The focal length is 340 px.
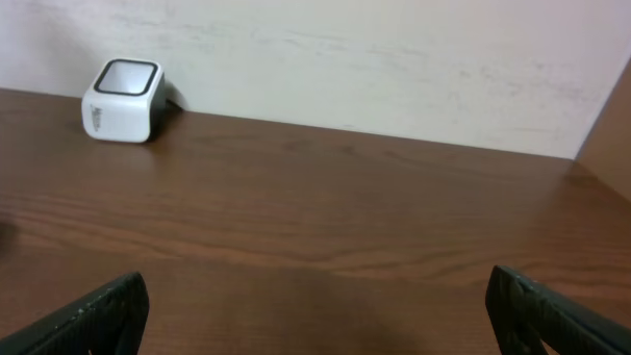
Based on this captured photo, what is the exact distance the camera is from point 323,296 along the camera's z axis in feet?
0.95

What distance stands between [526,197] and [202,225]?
1.448 feet

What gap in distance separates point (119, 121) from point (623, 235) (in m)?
0.67

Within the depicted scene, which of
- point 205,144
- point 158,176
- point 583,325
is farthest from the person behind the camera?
point 205,144

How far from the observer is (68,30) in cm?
50.8

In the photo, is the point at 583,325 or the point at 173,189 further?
the point at 173,189

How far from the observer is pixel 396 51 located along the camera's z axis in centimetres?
53.7

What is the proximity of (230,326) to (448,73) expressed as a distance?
0.50m

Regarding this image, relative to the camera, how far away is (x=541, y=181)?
53.4cm

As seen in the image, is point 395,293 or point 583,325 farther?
point 395,293

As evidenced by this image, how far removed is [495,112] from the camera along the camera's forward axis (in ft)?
1.93

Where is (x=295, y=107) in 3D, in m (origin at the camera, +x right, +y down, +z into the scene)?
(-0.035, -0.120, 0.581)

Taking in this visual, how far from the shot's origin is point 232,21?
50.7 cm

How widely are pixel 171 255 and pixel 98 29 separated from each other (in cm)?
41.4

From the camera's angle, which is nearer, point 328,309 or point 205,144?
point 328,309

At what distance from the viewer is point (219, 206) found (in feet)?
1.22

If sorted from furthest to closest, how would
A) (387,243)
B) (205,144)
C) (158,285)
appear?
(205,144) → (387,243) → (158,285)

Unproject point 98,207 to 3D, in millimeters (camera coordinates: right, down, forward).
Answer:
(-224, 31, 344)

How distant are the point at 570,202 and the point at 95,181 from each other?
0.63 m

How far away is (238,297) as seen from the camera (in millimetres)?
276

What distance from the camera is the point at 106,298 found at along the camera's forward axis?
77mm

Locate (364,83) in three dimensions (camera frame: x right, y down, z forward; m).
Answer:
(0.082, -0.156, 0.562)

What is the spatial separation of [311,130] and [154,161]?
0.834ft
